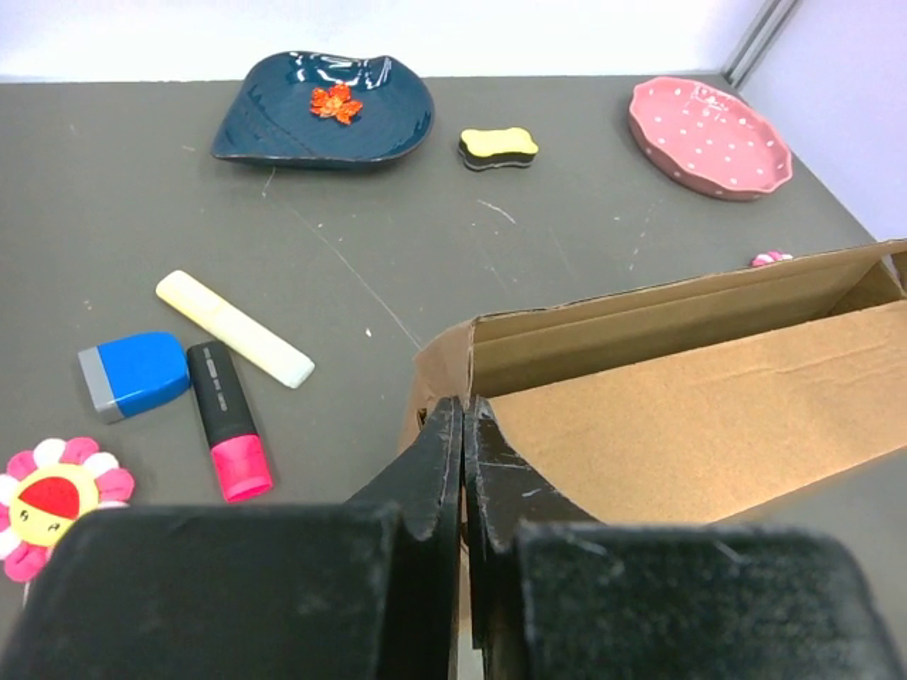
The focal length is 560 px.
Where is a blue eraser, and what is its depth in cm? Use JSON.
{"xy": [133, 374], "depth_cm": 32.0}
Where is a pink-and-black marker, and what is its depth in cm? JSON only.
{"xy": [237, 452], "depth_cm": 31.4}
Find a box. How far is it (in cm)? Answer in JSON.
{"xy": [695, 400], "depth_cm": 19.9}
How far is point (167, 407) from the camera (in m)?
0.335
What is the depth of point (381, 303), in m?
0.414
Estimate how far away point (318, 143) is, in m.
0.480
